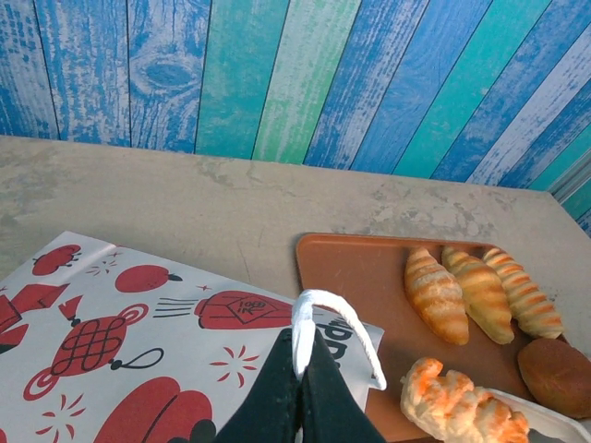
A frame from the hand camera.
the round brown bun at pixel <556, 374> depth (from camera): 16.4 inches
depth diff the spot at pixel <416, 123> - the spot at pixel <338, 386>: 22.6 inches
range to the spot at pixel <445, 179>: 30.0 inches
the spot at pixel <271, 286> distance from lens: 17.3 inches
